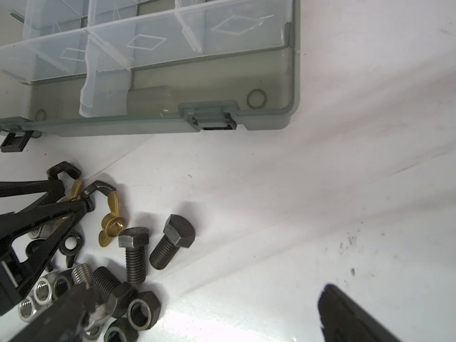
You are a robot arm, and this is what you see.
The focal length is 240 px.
If I push the silver screw seen at (83, 274) from its left side, will it move away from the centre or toward the centre of the photo?
Answer: toward the centre
If you push the silver screw seen at (83, 274) toward the centre of the photo, on which side of it are you, left or right?
Answer: left
